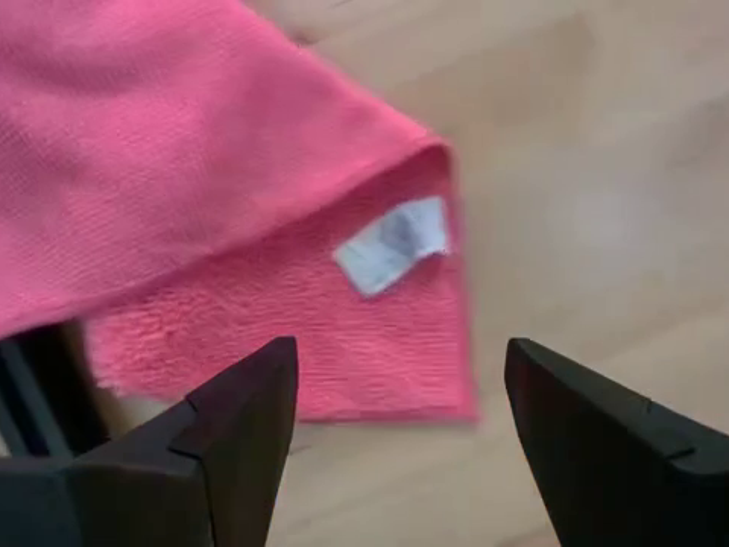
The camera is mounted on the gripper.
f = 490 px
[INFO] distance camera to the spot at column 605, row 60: 165 millimetres.
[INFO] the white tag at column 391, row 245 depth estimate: 163 millimetres.
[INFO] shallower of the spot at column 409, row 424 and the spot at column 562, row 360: The spot at column 562, row 360.
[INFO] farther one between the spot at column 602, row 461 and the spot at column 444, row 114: The spot at column 444, row 114.
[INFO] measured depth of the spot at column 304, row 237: 163 millimetres.
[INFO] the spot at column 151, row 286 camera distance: 158 millimetres.
